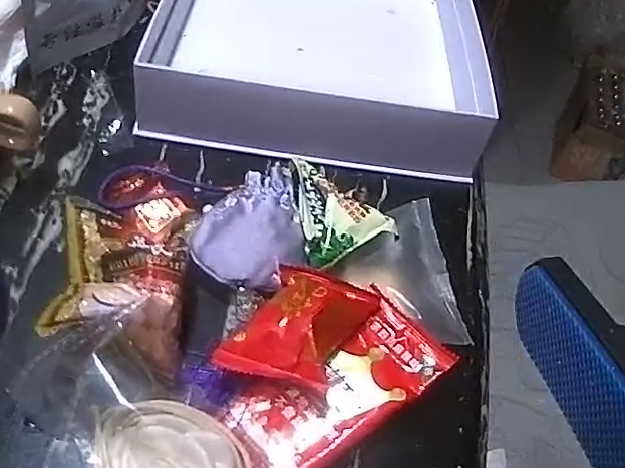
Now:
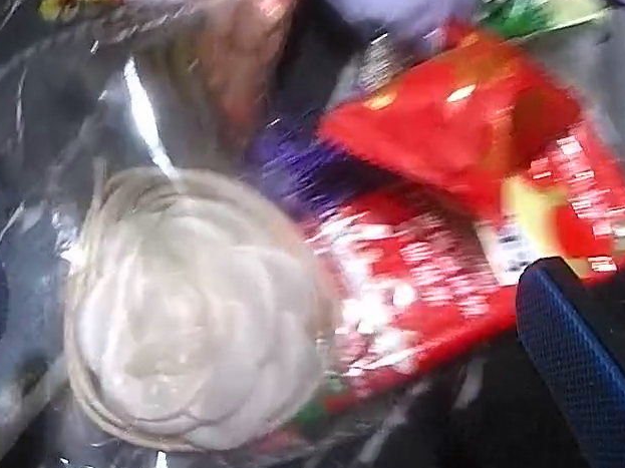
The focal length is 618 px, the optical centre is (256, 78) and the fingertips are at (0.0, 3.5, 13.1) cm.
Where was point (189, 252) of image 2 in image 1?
[156, 444]
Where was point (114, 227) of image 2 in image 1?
[113, 439]
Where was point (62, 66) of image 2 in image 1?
[57, 361]
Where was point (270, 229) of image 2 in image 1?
[198, 421]
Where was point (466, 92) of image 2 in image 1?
[285, 321]
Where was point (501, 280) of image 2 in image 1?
[344, 415]
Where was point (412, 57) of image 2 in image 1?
[261, 297]
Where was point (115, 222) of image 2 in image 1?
[112, 437]
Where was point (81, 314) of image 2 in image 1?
out of view
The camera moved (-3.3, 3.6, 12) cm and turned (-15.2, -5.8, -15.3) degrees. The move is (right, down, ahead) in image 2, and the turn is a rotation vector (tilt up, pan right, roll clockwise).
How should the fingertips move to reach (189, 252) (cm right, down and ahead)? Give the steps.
Same point in image 1: (156, 444)
Lens distortion: too large to triangulate
Depth ≈ 14.3 cm
Right of the camera ≈ -1.6 cm
Down from the camera ≈ 4.2 cm
From the fingertips = (right, down, depth) - fingertips = (-1.6, 4.2, 14.3) - (0.0, 3.5, 13.1) = (-1.6, 0.7, 1.2) cm
Between the fingers? maybe
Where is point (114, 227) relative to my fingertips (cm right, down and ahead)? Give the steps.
Same point in image 1: (113, 439)
Lens distortion: too large to triangulate
Depth ≈ 14.7 cm
Right of the camera ≈ -3.5 cm
Down from the camera ≈ 3.7 cm
From the fingertips = (right, down, depth) - fingertips = (-3.5, 3.7, 14.7) - (0.0, 3.5, 13.1) = (-3.5, 0.2, 1.6) cm
Between the fingers? no
